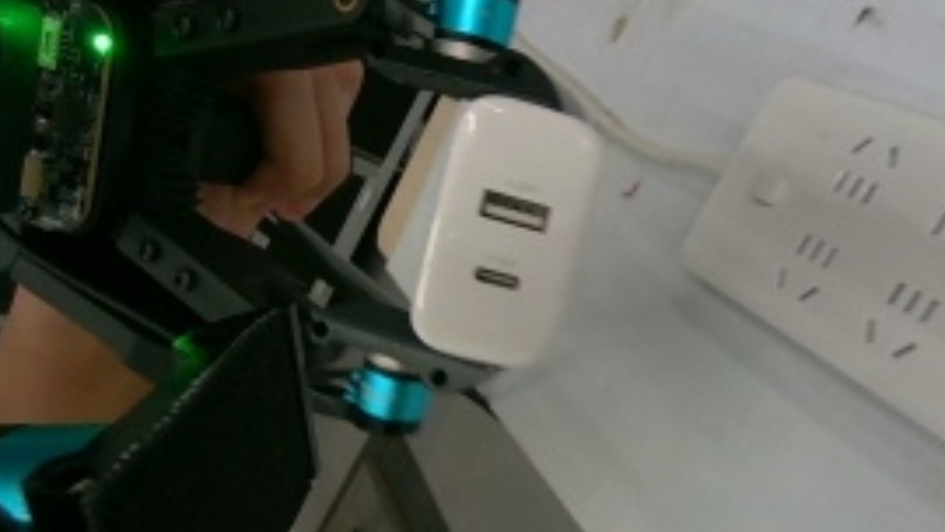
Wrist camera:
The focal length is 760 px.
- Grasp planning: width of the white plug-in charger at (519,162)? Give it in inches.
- 1.1 inches
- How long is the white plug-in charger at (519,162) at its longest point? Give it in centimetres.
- 5.0 centimetres
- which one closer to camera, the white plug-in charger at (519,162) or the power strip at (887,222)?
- the white plug-in charger
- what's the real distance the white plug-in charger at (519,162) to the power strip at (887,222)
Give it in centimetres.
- 15.9 centimetres
